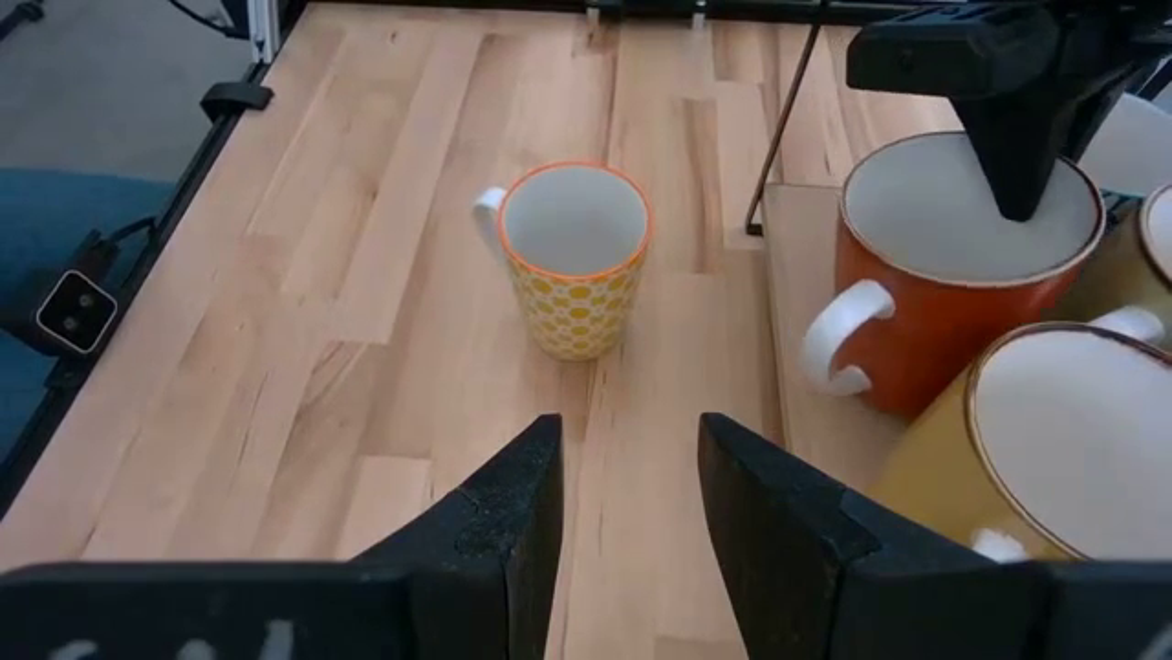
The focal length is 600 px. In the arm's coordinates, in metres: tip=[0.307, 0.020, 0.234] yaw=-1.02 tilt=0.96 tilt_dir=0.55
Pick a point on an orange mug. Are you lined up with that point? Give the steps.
Orange mug: at (938, 312)
Going straight down, the gripper lands at: (603, 633)
Error right in the picture ~ 0.135 m
Error up in the picture ~ 0.097 m
Picture right, in the arm's axes = (cos(yaw), sin(yaw)) = (cos(-1.02), sin(-1.02)) = (0.523, -0.852)
Picture up, in the arm's axes = (-sin(yaw), cos(yaw)) = (0.852, 0.523)
Move = error right * picture right + error up * picture up = 0.135 * (0.523, -0.852) + 0.097 * (0.852, 0.523) = (0.153, -0.064) m
New position = tip + move = (0.307, 0.020) + (0.153, -0.064) = (0.460, -0.044) m
Length of the move = sqrt(0.153**2 + (-0.064)**2) = 0.166 m
Lined up (within 0.02 m)? 0.166 >= 0.02, so no
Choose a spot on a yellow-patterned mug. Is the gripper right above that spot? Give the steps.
Yellow-patterned mug: at (563, 222)
Going straight down, the gripper lands at: (603, 633)
Error right in the picture ~ -0.023 m
Error up in the picture ~ 0.217 m
Picture right, in the arm's axes = (cos(yaw), sin(yaw)) = (cos(-1.02), sin(-1.02)) = (0.523, -0.852)
Picture up, in the arm's axes = (-sin(yaw), cos(yaw)) = (0.852, 0.523)
Move = error right * picture right + error up * picture up = -0.023 * (0.523, -0.852) + 0.217 * (0.852, 0.523) = (0.173, 0.133) m
New position = tip + move = (0.307, 0.020) + (0.173, 0.133) = (0.480, 0.153) m
Length of the move = sqrt(0.173**2 + 0.133**2) = 0.218 m
Lined up (within 0.02 m)? 0.218 >= 0.02, so no
